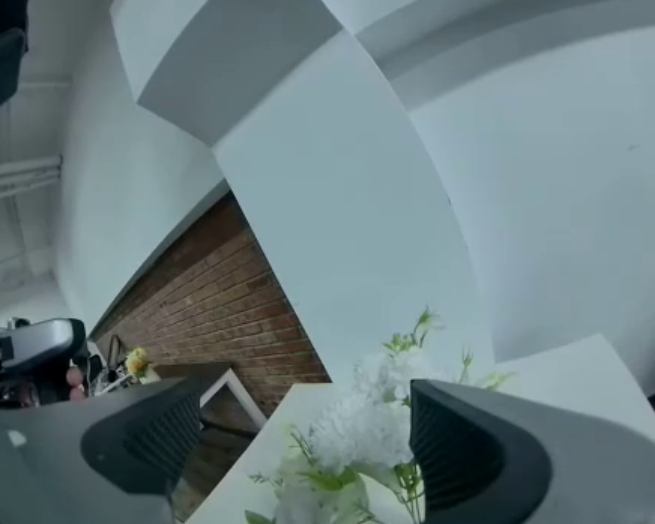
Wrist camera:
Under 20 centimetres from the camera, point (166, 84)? No.
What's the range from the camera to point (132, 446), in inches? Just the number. 1.4
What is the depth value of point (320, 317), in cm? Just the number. 55.7
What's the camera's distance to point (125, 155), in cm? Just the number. 72.8
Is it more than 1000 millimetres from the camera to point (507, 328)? No.
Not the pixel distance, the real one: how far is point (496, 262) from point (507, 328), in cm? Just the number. 19.9
